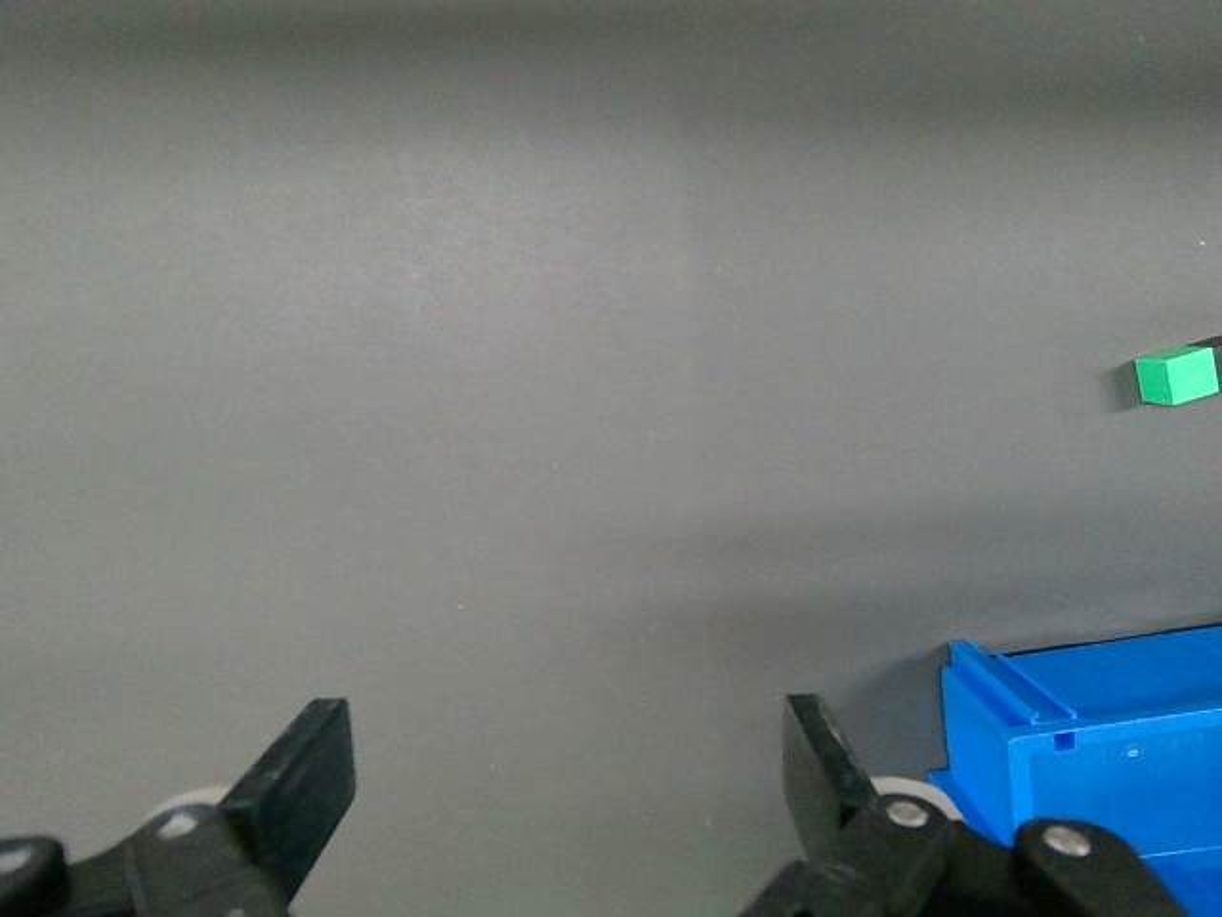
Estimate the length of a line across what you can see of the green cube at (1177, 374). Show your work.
Physical span ≈ 4.0 cm
Opposite edges: (1172, 348), (1183, 401)
Span in the image = sqrt((1183 - 1172)^2 + (401 - 348)^2) = 54 px
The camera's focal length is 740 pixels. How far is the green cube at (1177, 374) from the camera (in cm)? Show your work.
Depth = focal length * physical span / span in the image = 740 * 4.0 / 54 = 54.8 cm
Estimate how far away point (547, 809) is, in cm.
64.1
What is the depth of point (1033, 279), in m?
0.566
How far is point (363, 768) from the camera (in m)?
0.635
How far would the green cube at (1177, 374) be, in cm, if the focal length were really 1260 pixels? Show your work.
Depth = focal length * physical span / span in the image = 1260 * 4.0 / 54 = 93.3 cm
